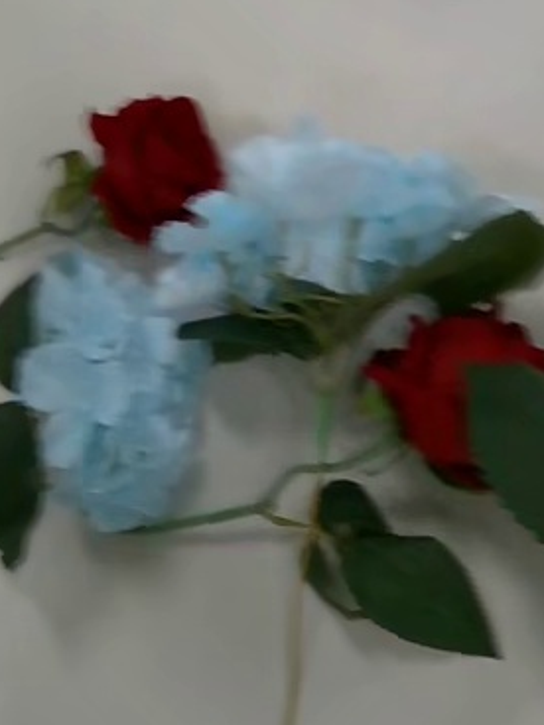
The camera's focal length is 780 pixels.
From the camera's viewpoint, the farther of point (68, 668) and point (190, 247) is point (68, 668).
In the real scene, point (304, 438) and point (148, 146) are separated by 7.4 inches, point to point.
The distance from point (42, 540) to point (190, 247) is 8.4 inches.
In the depth comparison of point (454, 527) and point (42, 540), the closer one is point (454, 527).
The distance of point (68, 668) from point (75, 446) is about 5.4 inches.
